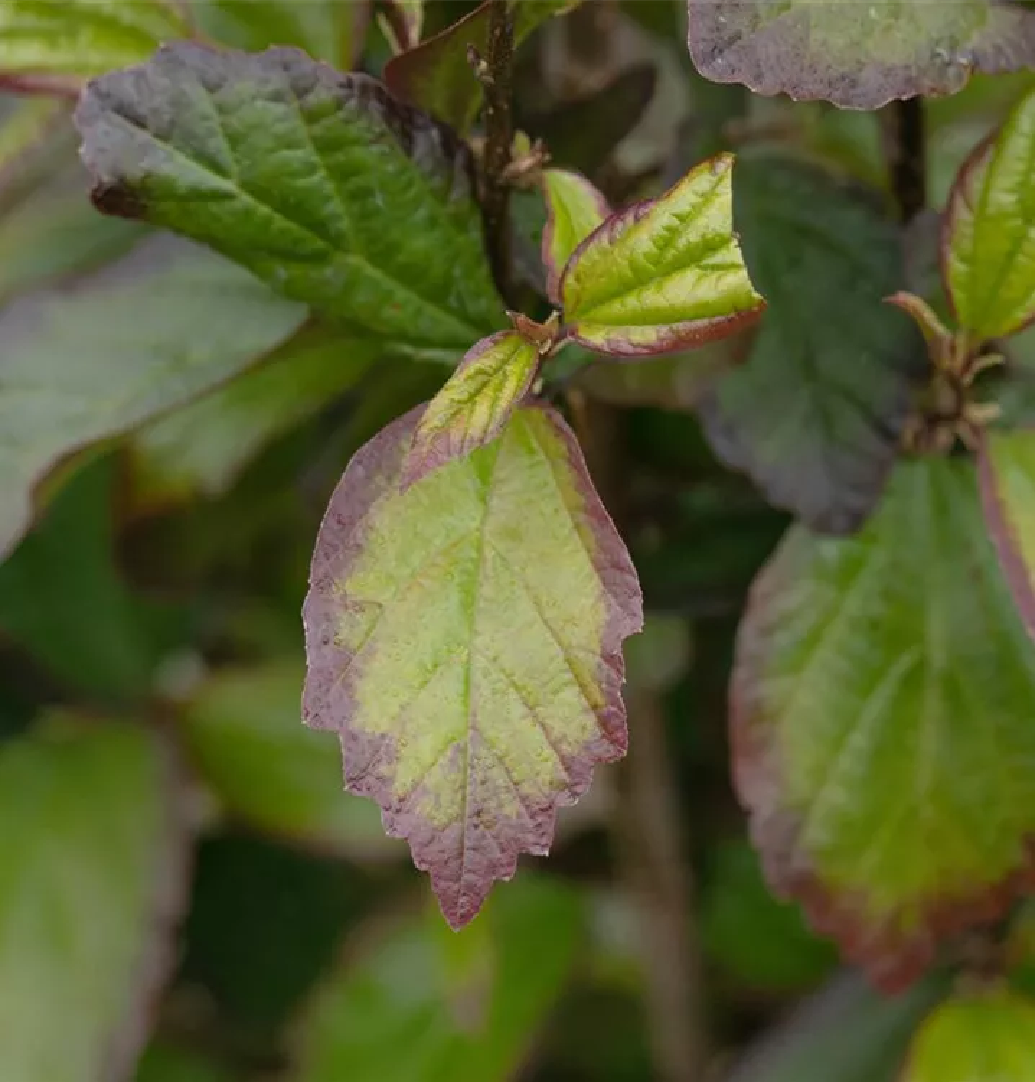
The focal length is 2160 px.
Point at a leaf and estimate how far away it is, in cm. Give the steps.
Position in the image: (472, 647)
Edges: (463, 924), (515, 413)
Size in pixels = √((515 - 463)² + (924 - 413)²) = 514 px
Actual size ≈ 5.7 cm
Distance = focal length × actual size / size in pixels = 2160 × 5.7 / 514 = 24.0 cm
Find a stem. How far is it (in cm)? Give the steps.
Position in the image: (907, 156)
Edges: (905, 100), (910, 220)
Size in pixels = √((910 - 905)² + (220 - 100)²) = 120 px
Actual size ≈ 1.7 cm
Distance = focal length × actual size / size in pixels = 2160 × 1.7 / 120 = 30.6 cm
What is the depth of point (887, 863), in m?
0.300
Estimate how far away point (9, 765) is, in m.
0.390
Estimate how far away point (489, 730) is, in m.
0.238
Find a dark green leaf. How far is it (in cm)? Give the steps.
Position in the image: (301, 188)
Edges: (91, 84), (500, 306)
Size in pixels = √((500 - 91)² + (306 - 84)²) = 465 px
Actual size ≈ 5.5 cm
Distance = focal length × actual size / size in pixels = 2160 × 5.5 / 465 = 25.5 cm
